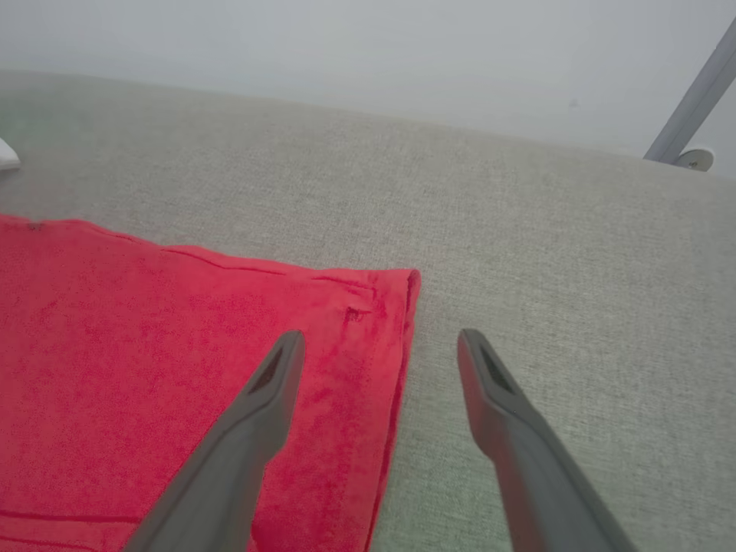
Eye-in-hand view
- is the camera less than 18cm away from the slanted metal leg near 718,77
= No.
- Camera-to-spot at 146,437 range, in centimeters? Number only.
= 15.9
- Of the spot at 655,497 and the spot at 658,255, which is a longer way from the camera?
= spot at 658,255
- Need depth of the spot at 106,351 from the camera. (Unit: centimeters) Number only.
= 17.9
